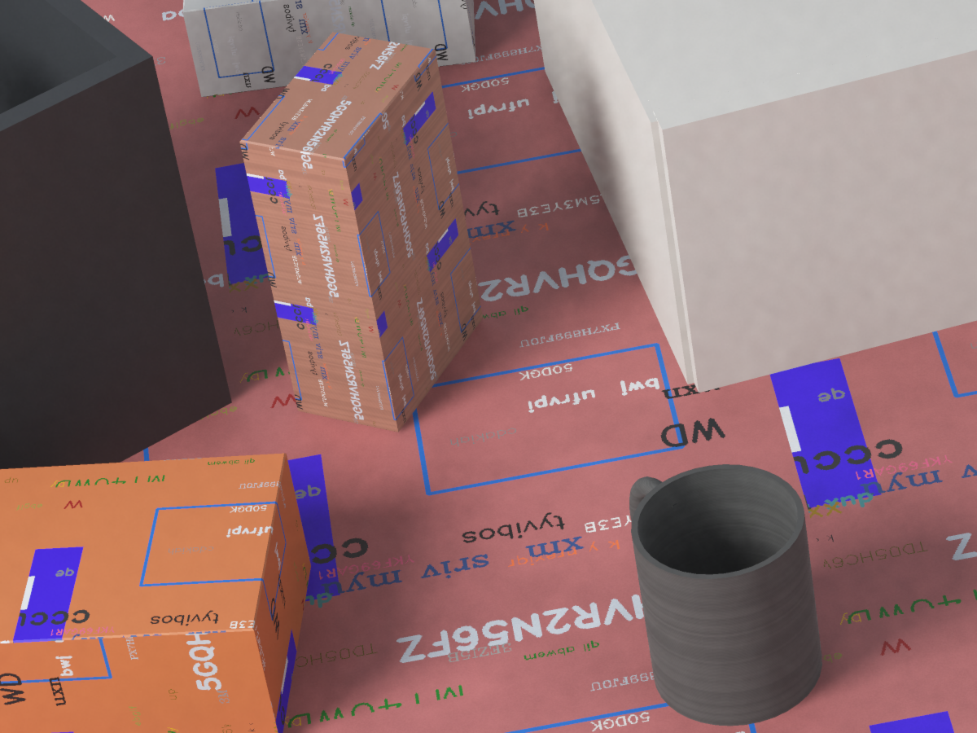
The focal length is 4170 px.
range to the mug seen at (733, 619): 1.9 m.
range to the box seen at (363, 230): 2.1 m.
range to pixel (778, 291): 2.1 m.
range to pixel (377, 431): 2.1 m.
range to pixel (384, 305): 2.1 m.
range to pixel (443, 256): 2.1 m.
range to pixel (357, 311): 2.1 m.
